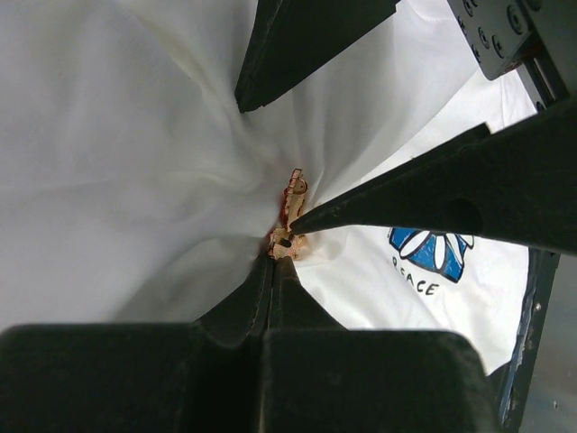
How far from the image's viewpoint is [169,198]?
0.118 metres

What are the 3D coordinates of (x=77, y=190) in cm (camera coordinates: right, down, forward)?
(-6.3, -0.9, 10.3)

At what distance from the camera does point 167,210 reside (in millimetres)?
117

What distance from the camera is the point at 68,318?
0.104 metres

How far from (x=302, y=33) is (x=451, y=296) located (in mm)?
216

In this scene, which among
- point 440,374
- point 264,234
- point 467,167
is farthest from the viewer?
point 264,234

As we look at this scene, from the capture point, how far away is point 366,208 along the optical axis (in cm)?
9.2

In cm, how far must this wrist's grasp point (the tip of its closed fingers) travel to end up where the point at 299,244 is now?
1.4

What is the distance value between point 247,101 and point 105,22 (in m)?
0.049

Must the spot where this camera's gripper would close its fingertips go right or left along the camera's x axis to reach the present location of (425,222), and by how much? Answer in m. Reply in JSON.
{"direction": "right", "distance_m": 0.036}

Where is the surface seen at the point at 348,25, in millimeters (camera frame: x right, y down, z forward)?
(18, -60, 107)

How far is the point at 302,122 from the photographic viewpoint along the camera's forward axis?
0.154 metres

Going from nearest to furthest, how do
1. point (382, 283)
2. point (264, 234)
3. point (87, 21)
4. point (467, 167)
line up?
1. point (467, 167)
2. point (87, 21)
3. point (264, 234)
4. point (382, 283)

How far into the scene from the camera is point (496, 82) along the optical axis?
0.857ft

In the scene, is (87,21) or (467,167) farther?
(87,21)

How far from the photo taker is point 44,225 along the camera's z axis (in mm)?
100

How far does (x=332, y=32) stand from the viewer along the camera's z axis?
0.106 meters

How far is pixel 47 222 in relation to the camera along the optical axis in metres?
0.100

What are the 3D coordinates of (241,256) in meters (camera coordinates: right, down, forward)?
(-0.020, 0.014, 0.139)

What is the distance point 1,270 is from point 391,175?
0.106 m

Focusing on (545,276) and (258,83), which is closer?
(258,83)

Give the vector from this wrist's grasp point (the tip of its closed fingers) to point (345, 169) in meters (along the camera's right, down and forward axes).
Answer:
(0.031, -0.042, 0.011)

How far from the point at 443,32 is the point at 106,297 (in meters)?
0.235

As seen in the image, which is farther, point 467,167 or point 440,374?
point 467,167

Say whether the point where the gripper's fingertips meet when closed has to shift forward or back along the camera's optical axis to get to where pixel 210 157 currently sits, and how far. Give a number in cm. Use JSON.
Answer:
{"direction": "back", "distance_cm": 2.4}

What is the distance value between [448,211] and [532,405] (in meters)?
0.479

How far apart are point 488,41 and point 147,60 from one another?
3.73 inches
